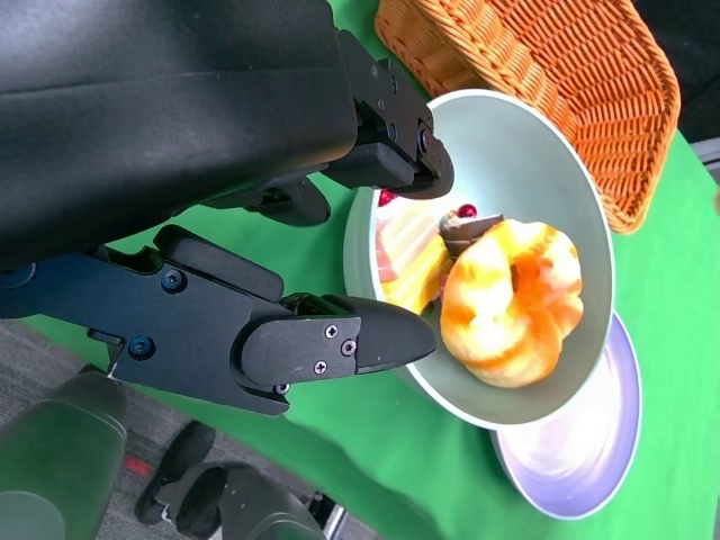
Operator: depth from camera for the bowl seen at (529, 169)
Answer in a sentence. If it isn't there, say 'absent'.
Robot: Looking through the camera, the bowl seen at (529, 169) is about 0.325 metres away.
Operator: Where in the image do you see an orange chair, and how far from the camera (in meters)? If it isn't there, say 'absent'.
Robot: absent
Operator: The plate — depth? Answer in a sentence. If it isn't there, say 'absent'.
Robot: Seen from the camera, the plate lies at a depth of 0.388 metres.
Operator: Do you have the basket in sight?
Robot: yes
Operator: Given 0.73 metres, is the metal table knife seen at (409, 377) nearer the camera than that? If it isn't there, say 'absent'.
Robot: absent
